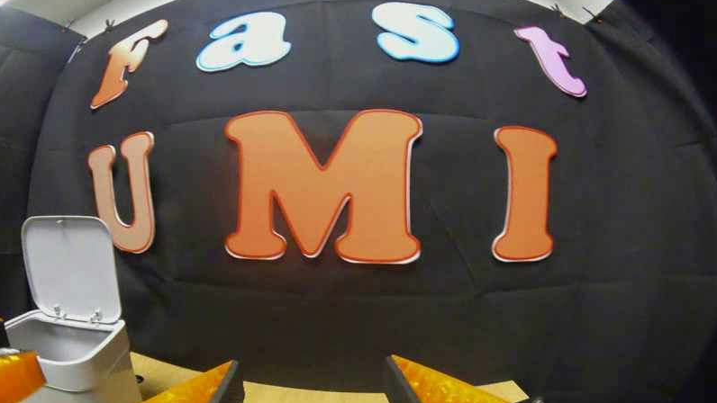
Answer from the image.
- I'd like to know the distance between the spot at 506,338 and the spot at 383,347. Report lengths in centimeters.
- 28.1 centimeters
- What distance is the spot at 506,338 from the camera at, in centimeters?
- 50.5 centimeters
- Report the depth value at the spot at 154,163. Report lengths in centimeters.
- 50.2 centimeters
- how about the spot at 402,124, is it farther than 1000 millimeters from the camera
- nope
